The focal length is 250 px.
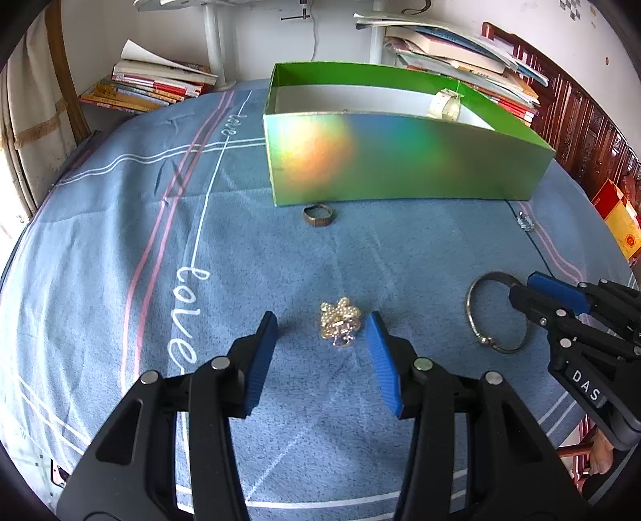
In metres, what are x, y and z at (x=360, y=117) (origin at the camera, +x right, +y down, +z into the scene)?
(0.023, -0.080, 0.127)

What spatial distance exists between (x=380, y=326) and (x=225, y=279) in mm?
96

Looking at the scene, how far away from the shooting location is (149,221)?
0.173 m

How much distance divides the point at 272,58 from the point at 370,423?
647 mm

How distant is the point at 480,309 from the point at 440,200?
101 millimetres

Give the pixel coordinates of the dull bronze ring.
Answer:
(319, 215)

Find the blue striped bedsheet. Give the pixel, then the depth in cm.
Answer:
(240, 248), 15.8 cm

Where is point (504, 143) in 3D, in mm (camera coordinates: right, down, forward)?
(148, -89, 142)

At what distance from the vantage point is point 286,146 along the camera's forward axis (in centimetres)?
13.8

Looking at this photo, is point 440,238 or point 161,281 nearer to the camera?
point 161,281

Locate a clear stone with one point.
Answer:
(339,325)

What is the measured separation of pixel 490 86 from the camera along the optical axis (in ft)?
0.924

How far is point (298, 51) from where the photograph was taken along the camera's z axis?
0.426 metres

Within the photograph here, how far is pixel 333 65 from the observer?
244 millimetres

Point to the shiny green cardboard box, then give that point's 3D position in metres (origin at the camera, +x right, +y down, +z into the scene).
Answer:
(400, 160), at (0.056, -0.065, 0.155)

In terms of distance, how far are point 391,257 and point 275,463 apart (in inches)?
5.48

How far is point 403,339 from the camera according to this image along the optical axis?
0.300 ft

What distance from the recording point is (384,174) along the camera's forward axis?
6.50 inches

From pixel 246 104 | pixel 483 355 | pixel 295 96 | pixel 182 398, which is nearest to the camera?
pixel 182 398

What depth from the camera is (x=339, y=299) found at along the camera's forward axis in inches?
5.45

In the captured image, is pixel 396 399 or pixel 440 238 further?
pixel 440 238
